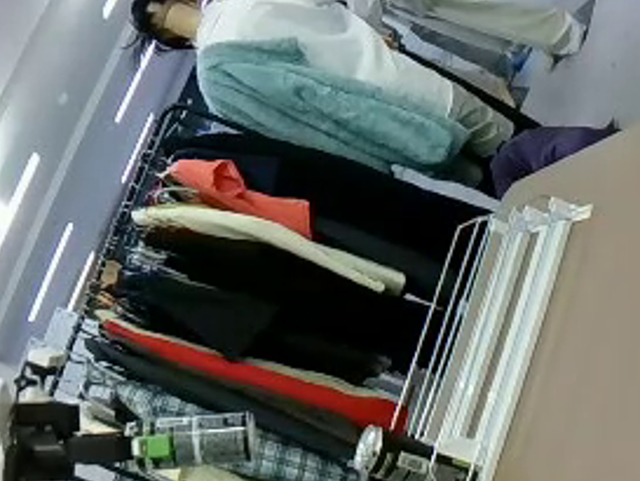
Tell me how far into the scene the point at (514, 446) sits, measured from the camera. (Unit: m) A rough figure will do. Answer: The point at (514, 446) sits about 0.89 meters away.
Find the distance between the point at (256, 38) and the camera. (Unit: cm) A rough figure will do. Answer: About 165 centimeters.
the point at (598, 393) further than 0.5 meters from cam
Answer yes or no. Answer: Yes
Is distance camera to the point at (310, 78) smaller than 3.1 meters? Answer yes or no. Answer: Yes
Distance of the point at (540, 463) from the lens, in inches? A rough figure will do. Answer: Somewhere near 32 inches.
